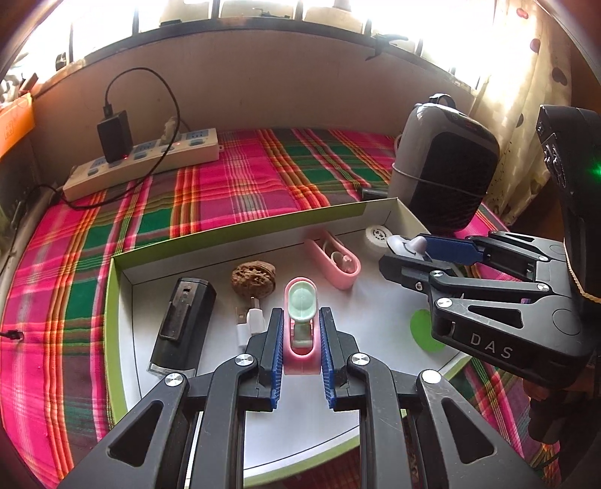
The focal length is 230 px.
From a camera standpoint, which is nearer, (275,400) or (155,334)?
(275,400)

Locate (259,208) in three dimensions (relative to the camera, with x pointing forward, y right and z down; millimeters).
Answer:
(219, -40, -46)

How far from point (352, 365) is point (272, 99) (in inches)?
16.43

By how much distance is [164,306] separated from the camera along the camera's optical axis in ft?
0.458

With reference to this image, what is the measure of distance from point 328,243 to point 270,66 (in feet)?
1.101

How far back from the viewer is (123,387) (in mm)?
83

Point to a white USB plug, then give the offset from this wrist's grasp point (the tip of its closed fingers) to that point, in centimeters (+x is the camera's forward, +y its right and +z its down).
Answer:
[252,322], offset (-0.1, -2.8, 0.4)

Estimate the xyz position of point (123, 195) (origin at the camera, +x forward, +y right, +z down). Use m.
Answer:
(0.221, -0.222, -0.076)

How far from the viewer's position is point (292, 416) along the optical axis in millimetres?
109

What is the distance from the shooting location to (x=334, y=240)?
0.176 meters

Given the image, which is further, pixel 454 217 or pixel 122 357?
pixel 454 217

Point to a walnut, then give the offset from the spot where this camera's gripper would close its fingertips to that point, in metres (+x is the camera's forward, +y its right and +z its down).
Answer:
[252, 277], offset (0.009, -0.029, -0.021)

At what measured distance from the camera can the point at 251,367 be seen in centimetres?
7.3

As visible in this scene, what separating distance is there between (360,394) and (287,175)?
0.834 ft

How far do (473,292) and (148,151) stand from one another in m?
0.370

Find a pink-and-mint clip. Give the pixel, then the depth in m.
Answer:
(301,312), 0.108 m

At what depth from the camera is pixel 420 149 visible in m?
0.166

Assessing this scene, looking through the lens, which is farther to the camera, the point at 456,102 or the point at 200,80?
the point at 456,102

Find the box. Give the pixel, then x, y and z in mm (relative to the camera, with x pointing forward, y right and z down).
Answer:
(124, 263), at (127, -123, 5)

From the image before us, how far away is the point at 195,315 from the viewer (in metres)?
0.120

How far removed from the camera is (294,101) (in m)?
0.355

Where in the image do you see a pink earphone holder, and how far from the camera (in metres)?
[334,259], 0.174 metres
